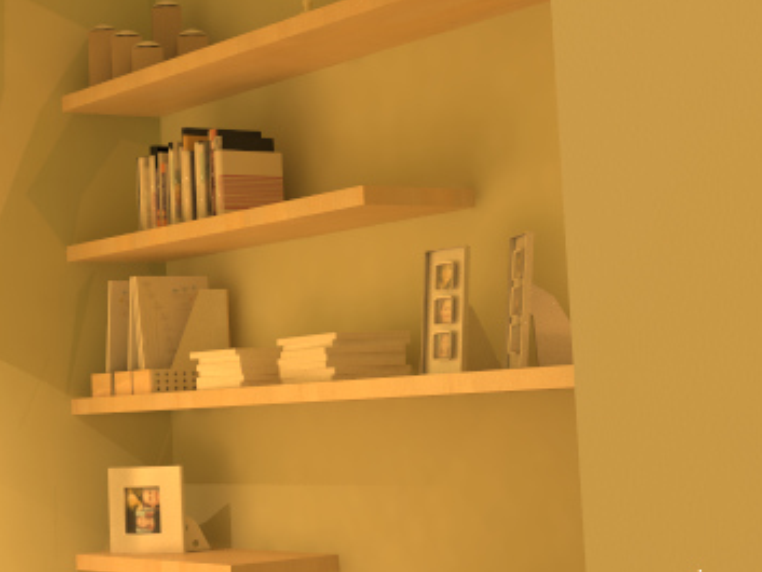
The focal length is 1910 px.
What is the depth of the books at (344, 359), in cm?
426.9
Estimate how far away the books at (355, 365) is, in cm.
426.2
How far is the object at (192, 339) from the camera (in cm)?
483.8
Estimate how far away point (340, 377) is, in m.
4.26
